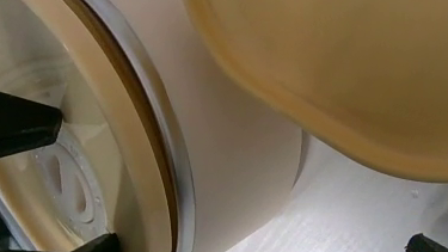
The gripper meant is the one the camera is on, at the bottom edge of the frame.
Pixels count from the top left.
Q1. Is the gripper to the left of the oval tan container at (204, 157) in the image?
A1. No.

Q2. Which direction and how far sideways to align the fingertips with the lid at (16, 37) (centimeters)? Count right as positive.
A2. -7.0

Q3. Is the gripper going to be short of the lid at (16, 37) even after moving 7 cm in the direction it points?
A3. No.

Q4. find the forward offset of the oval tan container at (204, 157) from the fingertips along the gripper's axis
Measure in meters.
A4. 0.009

